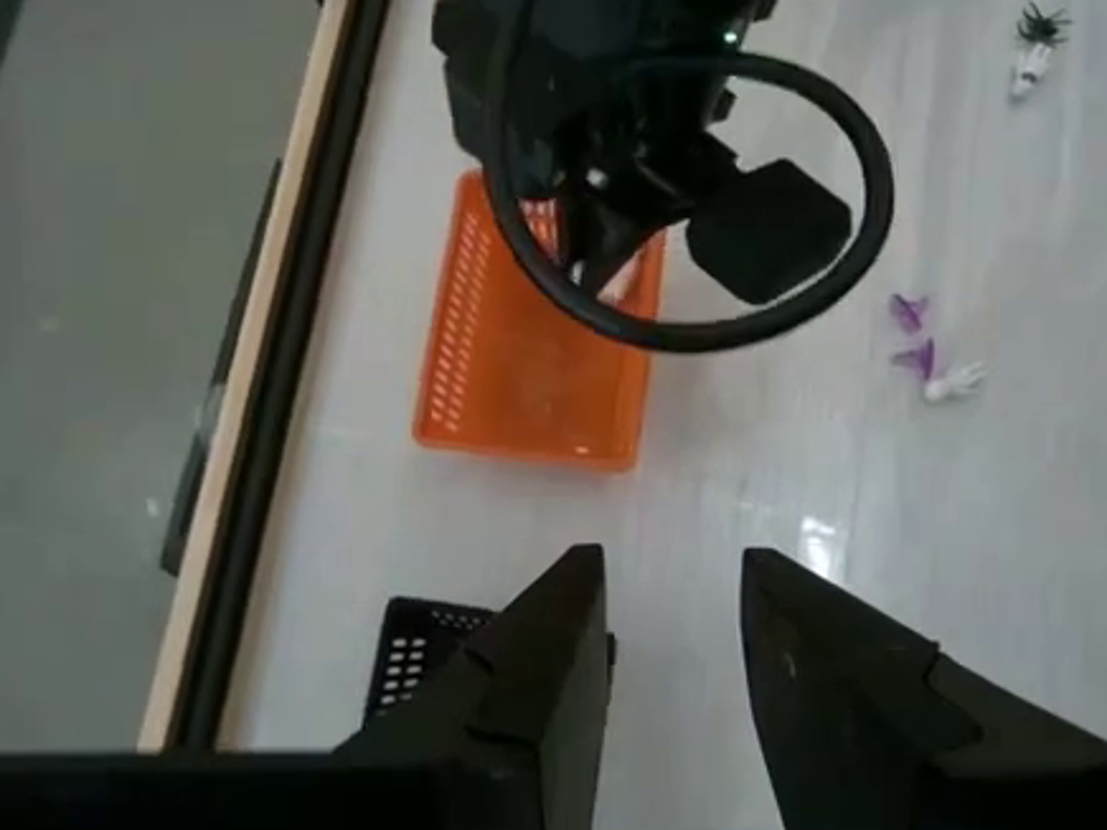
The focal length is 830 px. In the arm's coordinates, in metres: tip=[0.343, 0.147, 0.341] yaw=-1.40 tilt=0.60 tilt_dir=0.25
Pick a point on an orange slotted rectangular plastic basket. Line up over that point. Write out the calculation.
Orange slotted rectangular plastic basket: at (534, 384)
Going straight down, the gripper lands at: (654, 637)
Offset right in the picture ~ -0.067 m
Offset up in the picture ~ 0.140 m
Picture right, in the arm's axes = (cos(yaw), sin(yaw)) = (cos(-1.40), sin(-1.40)) = (0.170, -0.985)
Picture up, in the arm's axes = (-sin(yaw), cos(yaw)) = (0.985, 0.170)
Move = offset right * picture right + offset up * picture up = -0.067 * (0.170, -0.985) + 0.140 * (0.985, 0.170) = (0.127, 0.090) m
New position = tip + move = (0.343, 0.147) + (0.127, 0.090) = (0.470, 0.237) m
Length of the move = sqrt(0.127**2 + 0.090**2) = 0.156 m
Lined up already (within 0.02 m)? 0.156 >= 0.02, so no
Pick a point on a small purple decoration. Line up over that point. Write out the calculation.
Small purple decoration: at (907, 308)
Going straight down, the gripper lands at: (654, 637)
Offset right in the picture ~ 0.148 m
Offset up in the picture ~ 0.185 m
Picture right, in the arm's axes = (cos(yaw), sin(yaw)) = (cos(-1.40), sin(-1.40)) = (0.170, -0.985)
Picture up, in the arm's axes = (-sin(yaw), cos(yaw)) = (0.985, 0.170)
Move = offset right * picture right + offset up * picture up = 0.148 * (0.170, -0.985) + 0.185 * (0.985, 0.170) = (0.207, -0.114) m
New position = tip + move = (0.343, 0.147) + (0.207, -0.114) = (0.550, 0.033) m
Length of the move = sqrt(0.207**2 + (-0.114)**2) = 0.236 m
Lined up already (within 0.02 m)? 0.236 >= 0.02, so no
